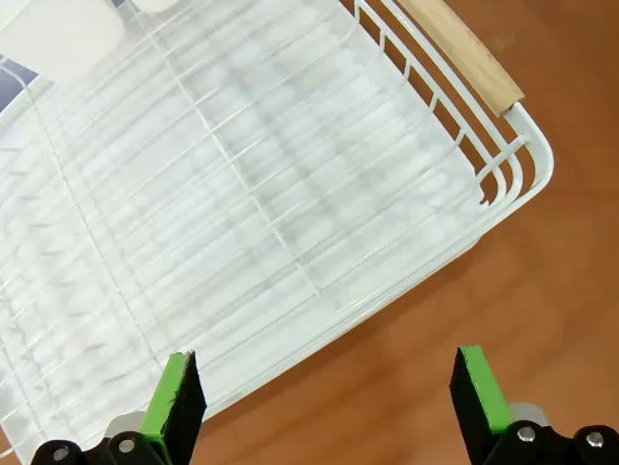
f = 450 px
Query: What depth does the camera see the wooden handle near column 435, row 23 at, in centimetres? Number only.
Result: 16.1
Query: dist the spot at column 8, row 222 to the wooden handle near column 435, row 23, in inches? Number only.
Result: 14.5
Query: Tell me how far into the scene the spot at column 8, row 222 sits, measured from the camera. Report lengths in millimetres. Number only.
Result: 338
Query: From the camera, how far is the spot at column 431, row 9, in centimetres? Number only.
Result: 16.0
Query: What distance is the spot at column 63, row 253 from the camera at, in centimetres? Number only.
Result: 32.6
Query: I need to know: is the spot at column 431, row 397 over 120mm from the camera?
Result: yep
